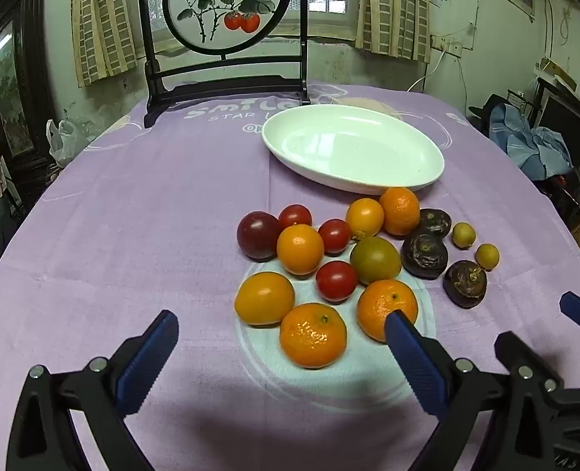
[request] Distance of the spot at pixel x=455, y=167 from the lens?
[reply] approximately 33.1 centimetres
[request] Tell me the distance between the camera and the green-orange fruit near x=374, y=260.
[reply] approximately 18.2 centimetres
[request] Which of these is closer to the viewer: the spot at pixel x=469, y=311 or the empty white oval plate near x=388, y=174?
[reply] the spot at pixel x=469, y=311
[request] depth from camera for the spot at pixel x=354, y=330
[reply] approximately 17.2 centimetres
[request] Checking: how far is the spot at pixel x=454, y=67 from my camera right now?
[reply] approximately 87.7 centimetres
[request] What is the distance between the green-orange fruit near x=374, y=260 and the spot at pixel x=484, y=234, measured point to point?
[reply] approximately 18.0 centimetres
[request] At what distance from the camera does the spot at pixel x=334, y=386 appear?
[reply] approximately 14.3 centimetres
